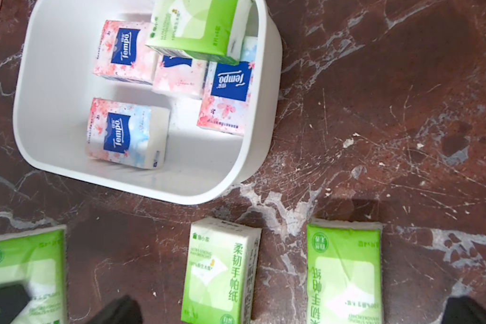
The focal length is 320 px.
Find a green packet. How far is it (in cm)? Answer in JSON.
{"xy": [344, 245], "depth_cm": 21.6}
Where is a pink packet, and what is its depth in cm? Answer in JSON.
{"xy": [126, 59], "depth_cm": 29.5}
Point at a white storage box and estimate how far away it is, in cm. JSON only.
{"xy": [211, 160], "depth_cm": 28.5}
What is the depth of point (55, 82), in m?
0.32
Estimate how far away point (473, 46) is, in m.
0.23
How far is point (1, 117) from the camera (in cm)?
40.2
